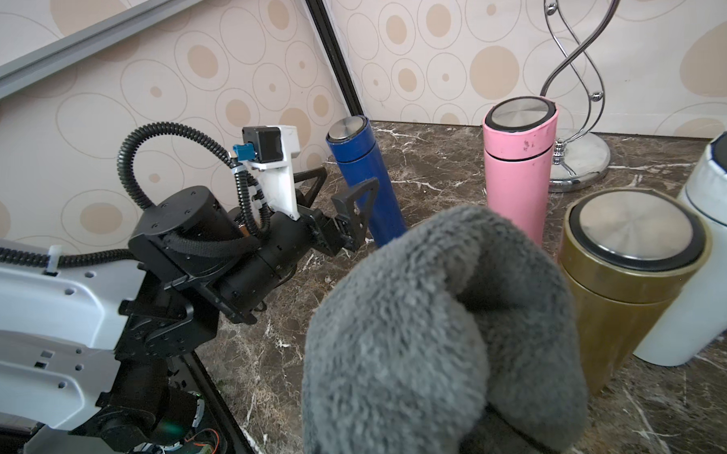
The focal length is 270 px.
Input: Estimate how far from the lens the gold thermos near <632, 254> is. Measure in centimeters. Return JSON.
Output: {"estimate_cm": 14}
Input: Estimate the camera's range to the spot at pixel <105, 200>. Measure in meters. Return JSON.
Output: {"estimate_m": 0.53}
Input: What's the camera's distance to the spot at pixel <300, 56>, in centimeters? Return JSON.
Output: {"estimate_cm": 73}
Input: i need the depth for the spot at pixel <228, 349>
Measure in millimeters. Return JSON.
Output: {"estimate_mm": 488}
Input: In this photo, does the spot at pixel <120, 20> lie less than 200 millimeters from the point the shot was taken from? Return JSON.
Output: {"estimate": false}
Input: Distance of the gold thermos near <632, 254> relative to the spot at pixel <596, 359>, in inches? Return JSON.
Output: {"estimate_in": 4}
